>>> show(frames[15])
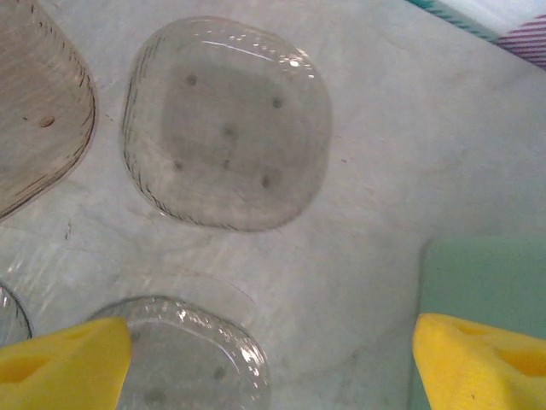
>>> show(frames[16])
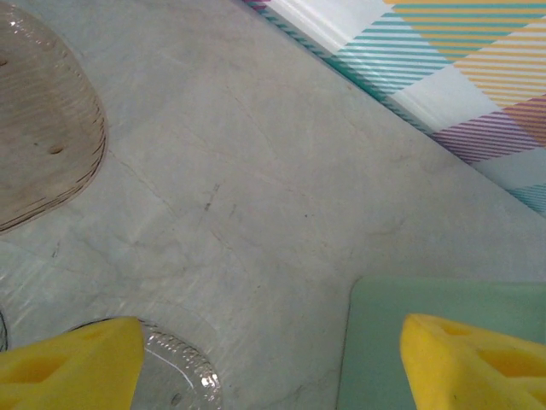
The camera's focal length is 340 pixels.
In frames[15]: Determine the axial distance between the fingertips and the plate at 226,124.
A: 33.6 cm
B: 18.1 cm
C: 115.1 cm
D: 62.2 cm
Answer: B
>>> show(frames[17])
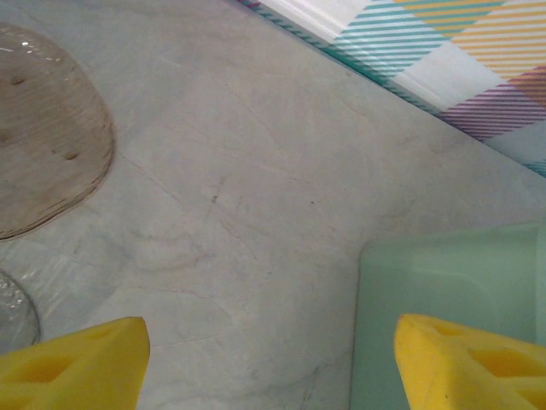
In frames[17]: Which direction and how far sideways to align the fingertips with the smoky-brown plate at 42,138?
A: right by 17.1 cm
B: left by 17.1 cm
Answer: B
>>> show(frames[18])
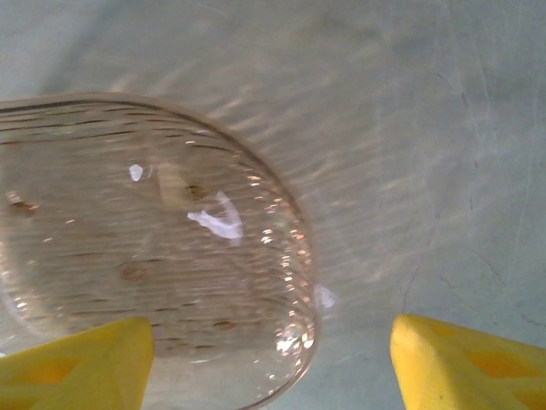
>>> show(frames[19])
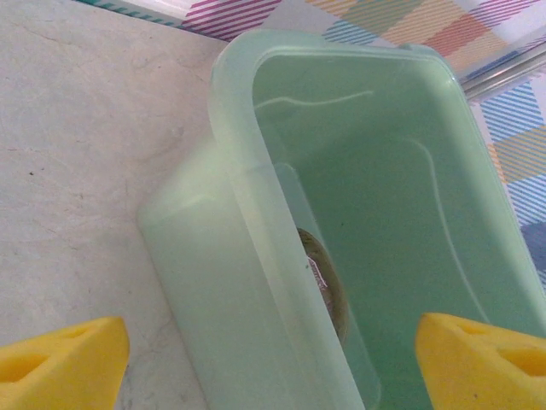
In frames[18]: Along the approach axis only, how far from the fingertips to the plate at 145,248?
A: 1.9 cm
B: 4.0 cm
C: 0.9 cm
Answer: B
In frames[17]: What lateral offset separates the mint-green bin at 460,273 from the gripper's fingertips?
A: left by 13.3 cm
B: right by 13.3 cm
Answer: B
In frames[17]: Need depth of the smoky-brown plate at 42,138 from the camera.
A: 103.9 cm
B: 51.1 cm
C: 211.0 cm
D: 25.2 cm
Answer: D
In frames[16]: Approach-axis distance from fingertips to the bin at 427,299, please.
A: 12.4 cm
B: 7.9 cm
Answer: A
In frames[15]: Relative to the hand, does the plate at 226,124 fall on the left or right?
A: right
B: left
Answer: B
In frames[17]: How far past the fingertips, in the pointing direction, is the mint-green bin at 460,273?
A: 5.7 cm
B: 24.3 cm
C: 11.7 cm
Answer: C
